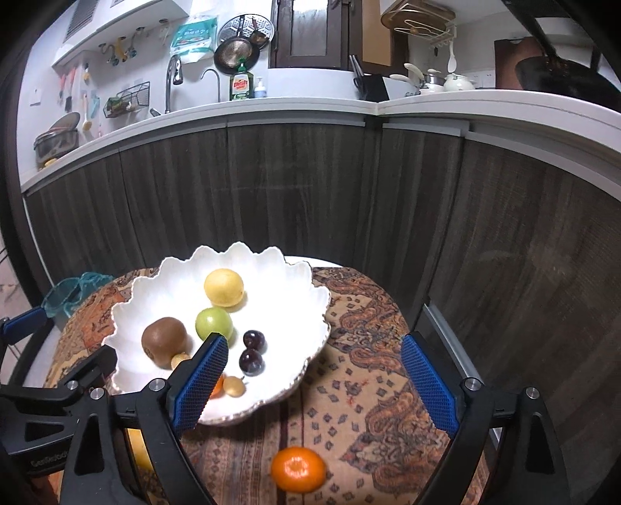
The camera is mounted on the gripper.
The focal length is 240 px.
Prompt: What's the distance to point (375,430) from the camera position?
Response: 19.0 centimetres, roughly.

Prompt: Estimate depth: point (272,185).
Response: That's 67.1 centimetres.

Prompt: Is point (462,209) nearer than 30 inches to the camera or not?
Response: yes

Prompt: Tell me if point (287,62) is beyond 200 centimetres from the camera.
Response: no

